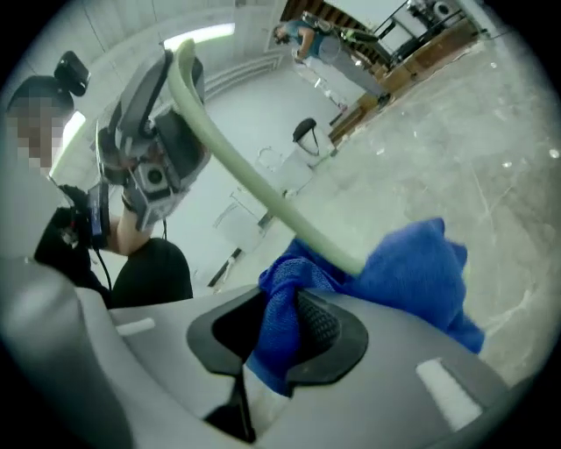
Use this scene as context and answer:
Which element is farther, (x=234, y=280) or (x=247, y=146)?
(x=247, y=146)

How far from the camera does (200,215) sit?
185.9 centimetres

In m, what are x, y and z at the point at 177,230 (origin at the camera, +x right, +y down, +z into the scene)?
(-1.600, 0.166, 1.731)

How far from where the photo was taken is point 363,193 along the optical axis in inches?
17.16

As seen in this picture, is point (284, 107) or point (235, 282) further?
point (284, 107)

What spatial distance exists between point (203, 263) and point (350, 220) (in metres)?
2.11

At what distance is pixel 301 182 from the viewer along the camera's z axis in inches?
62.90

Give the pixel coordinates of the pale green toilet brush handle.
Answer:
[245,167]

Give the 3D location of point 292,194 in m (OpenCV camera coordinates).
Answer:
(0.130, -0.302, 1.565)

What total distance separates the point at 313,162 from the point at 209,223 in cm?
191.2

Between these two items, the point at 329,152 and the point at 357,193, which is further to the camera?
the point at 329,152

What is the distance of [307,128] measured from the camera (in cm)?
168.1

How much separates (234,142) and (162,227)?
6.073ft

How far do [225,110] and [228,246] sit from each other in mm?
2594

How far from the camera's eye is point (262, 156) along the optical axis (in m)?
1.74

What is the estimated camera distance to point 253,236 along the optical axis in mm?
1312

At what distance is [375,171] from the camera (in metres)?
0.45

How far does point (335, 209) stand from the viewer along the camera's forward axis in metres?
0.54
